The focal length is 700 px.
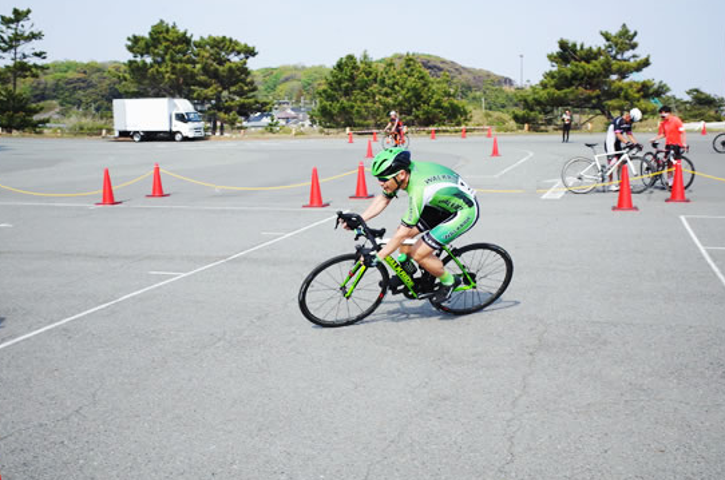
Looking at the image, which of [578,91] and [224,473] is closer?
[224,473]

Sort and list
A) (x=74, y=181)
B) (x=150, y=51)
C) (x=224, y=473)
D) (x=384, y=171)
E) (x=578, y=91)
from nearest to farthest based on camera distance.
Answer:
(x=224, y=473) < (x=384, y=171) < (x=74, y=181) < (x=578, y=91) < (x=150, y=51)

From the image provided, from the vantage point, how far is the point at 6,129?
71.0m

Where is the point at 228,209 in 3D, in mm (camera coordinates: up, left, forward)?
(712, 3091, 16039)

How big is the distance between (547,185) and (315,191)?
6997mm

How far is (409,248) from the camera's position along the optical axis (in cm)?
679

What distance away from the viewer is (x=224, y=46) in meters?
69.2

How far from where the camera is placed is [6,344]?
651 cm

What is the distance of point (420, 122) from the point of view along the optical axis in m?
68.5

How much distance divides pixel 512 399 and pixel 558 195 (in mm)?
12879

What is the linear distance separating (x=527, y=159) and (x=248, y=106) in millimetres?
47226

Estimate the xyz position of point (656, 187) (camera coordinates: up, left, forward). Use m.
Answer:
(1.35, -7.56, 18.29)

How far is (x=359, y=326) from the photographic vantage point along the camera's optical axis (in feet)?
22.8

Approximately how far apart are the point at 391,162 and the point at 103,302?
152 inches

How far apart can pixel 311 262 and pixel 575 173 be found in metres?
10.4

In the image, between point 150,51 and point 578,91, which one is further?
point 150,51

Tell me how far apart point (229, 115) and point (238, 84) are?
11.5ft

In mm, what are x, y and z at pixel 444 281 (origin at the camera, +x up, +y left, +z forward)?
(-408, -812, 6980)

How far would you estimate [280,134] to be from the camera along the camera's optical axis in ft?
205

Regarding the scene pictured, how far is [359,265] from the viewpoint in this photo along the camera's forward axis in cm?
670

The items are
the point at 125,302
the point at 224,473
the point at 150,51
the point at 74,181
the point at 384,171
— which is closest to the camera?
the point at 224,473

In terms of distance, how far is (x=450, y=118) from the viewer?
225 ft
